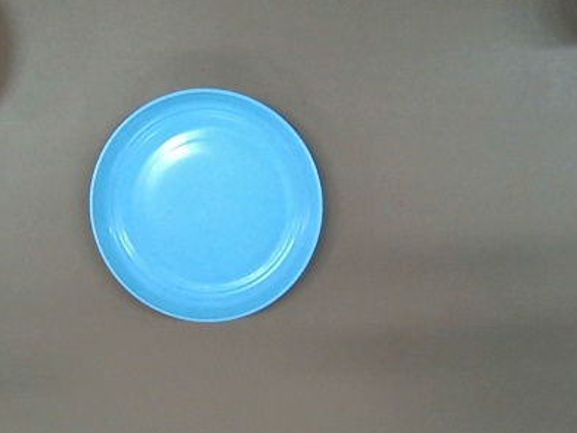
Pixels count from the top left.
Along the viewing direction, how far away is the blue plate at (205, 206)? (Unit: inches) 19.7 inches
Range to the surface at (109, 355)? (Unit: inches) 20.3 inches
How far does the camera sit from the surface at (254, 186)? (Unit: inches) 19.7 inches
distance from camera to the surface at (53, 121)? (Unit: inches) 19.4 inches
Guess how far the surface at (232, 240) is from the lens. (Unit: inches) 19.8 inches
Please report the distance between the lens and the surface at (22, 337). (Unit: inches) 20.1 inches
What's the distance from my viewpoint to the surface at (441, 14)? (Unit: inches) 19.7 inches
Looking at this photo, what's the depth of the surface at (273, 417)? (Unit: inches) 20.9 inches
